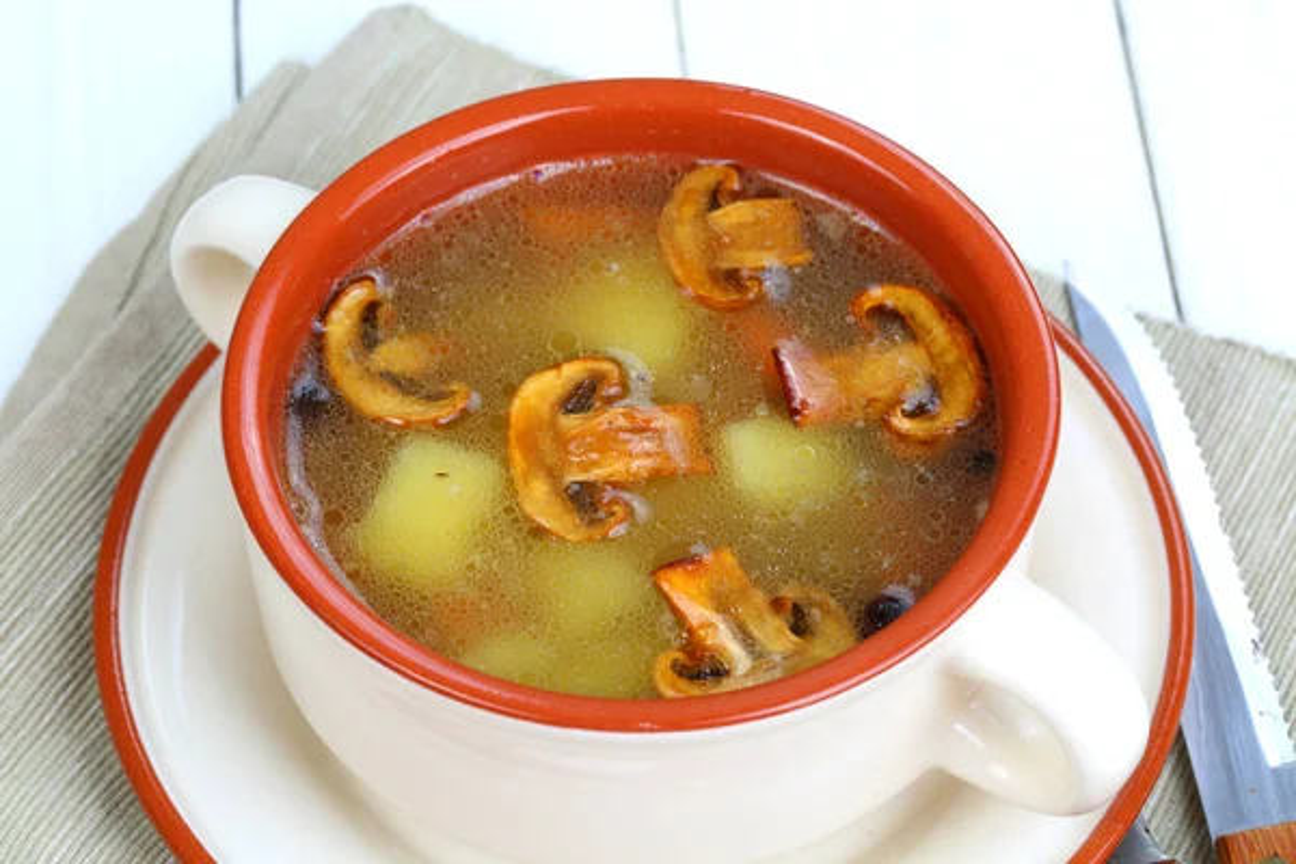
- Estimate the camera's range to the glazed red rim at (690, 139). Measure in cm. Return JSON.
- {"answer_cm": 45.1}
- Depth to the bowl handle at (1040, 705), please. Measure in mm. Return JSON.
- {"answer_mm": 390}
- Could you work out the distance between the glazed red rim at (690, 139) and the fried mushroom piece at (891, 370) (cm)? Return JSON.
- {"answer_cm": 5.2}
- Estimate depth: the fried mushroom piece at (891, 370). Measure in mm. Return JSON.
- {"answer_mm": 432}
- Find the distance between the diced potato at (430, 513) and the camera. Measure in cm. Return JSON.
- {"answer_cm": 41.9}
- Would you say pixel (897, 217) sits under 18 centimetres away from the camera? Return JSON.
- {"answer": false}
